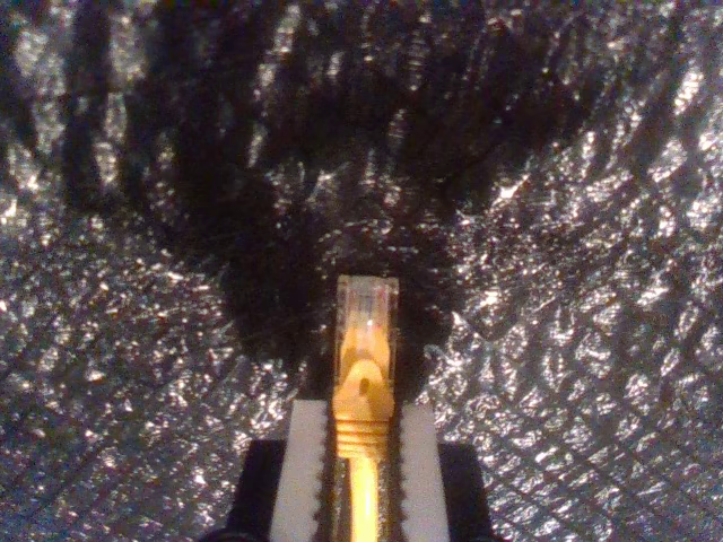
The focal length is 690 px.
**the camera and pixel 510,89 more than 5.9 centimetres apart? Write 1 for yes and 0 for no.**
1

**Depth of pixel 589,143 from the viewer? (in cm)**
12.8

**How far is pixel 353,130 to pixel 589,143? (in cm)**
4.4

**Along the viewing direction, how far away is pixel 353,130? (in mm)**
121

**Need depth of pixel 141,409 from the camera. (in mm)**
150

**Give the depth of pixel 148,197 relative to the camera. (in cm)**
12.3

